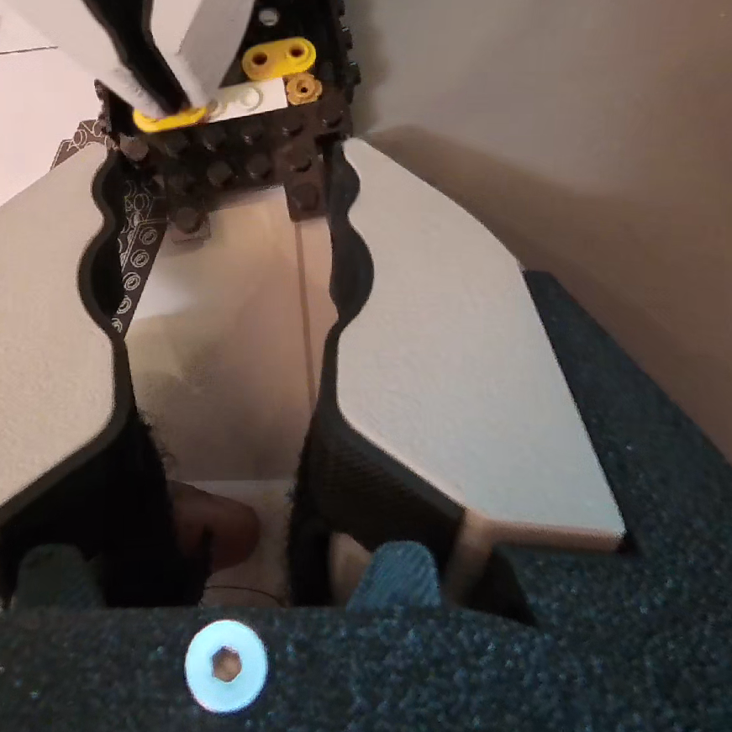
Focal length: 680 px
how far apart pixel 312,359 and pixel 134,166
In centimeters, please.
~5.4 cm
Identify whichever of pixel 433,235 and pixel 235,128 lies farther from the camera.
pixel 235,128
Distance of pixel 566,513 from the lens, in centimeters?
~7.4 cm
